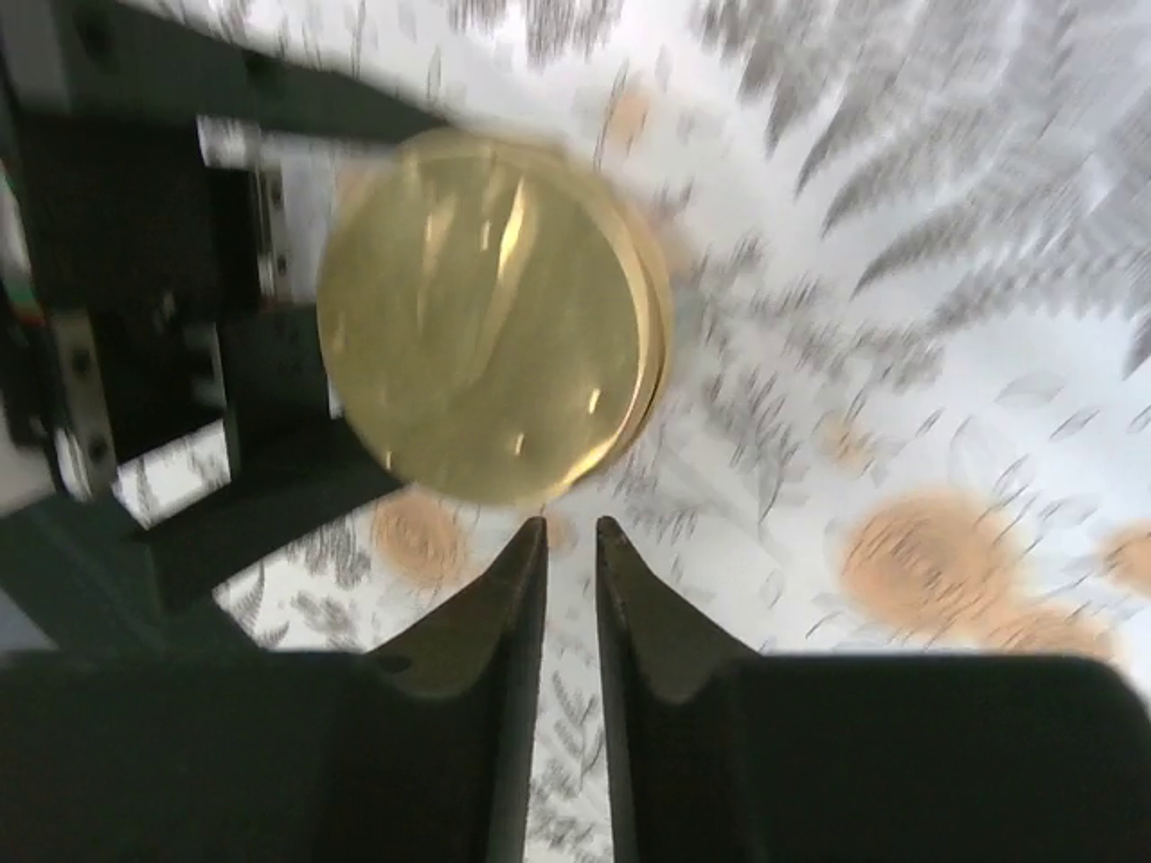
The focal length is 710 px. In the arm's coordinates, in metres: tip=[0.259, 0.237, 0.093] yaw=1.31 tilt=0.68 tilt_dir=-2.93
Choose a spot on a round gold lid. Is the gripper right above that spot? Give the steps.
Round gold lid: at (486, 310)
Where the gripper would land: (660, 435)
Offset right in the image ≈ -0.022 m
Offset up in the image ≈ 0.045 m
Image right, in the arm's axes = (cos(yaw), sin(yaw)) = (cos(1.31), sin(1.31)) = (0.258, 0.966)
Image up, in the arm's axes = (-sin(yaw), cos(yaw)) = (-0.966, 0.258)
Move = offset right × image right + offset up × image up = -0.022 × (0.258, 0.966) + 0.045 × (-0.966, 0.258) = (-0.049, -0.010) m
Goal = tip + move = (0.259, 0.237) + (-0.049, -0.010) = (0.210, 0.227) m
Distance to move = √((-0.049)² + (-0.010)²) = 0.050 m
Lined up (within 0.02 m)? 0.050 ≥ 0.02, so no
